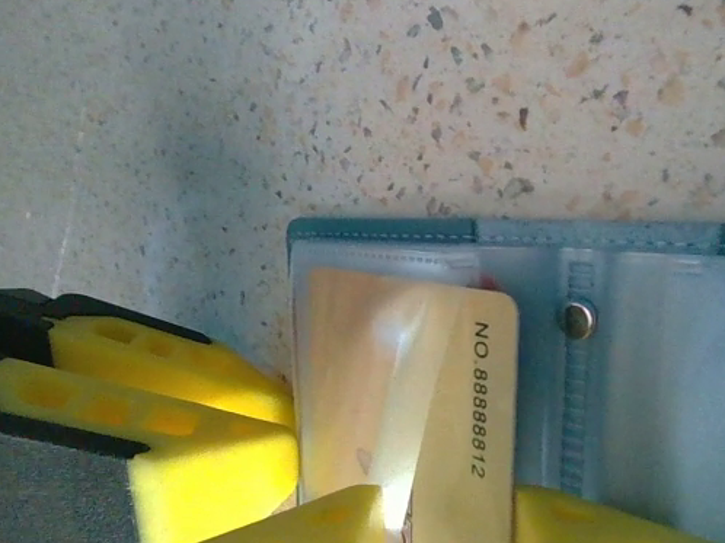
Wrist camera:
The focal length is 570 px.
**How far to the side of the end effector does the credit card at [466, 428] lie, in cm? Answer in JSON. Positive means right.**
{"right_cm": 0.3}

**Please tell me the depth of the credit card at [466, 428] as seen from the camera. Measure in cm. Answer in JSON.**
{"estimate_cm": 9.4}

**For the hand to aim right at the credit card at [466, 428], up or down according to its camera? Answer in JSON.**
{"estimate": "up"}

